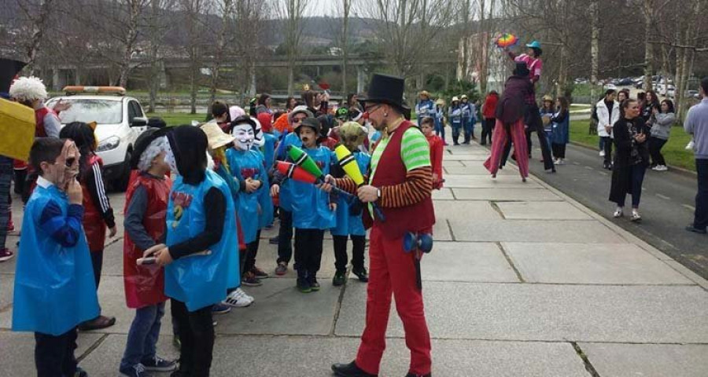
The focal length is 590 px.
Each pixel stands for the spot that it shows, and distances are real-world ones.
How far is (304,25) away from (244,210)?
42369 millimetres

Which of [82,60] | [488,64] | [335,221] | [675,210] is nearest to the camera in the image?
[335,221]

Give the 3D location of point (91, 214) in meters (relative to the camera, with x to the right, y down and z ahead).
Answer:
(-2.01, 0.20, 4.54)

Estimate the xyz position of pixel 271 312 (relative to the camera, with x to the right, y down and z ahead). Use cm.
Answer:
(-72, 109, 519)

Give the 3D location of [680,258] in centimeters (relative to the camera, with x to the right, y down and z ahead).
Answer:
(373, 79, 674)

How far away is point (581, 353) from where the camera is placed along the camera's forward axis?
428 cm

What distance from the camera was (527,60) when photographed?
39.4 ft

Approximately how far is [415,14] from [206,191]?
35.3 metres

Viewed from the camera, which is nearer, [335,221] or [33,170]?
[33,170]

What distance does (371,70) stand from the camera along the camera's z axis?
52.1 metres

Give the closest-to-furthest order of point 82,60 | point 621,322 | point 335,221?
point 621,322 → point 335,221 → point 82,60

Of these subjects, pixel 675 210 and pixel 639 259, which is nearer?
pixel 639 259

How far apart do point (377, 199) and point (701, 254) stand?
526 cm

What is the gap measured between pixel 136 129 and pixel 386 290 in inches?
384

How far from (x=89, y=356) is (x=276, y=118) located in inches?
316

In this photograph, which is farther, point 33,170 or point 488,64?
point 488,64

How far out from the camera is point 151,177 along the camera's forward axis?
3.92 metres

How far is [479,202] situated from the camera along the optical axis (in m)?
10.3

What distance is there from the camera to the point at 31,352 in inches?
172

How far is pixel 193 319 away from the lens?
3555mm

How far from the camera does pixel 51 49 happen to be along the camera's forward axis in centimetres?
2078

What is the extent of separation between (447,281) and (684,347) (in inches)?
87.5

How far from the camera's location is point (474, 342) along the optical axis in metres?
4.50
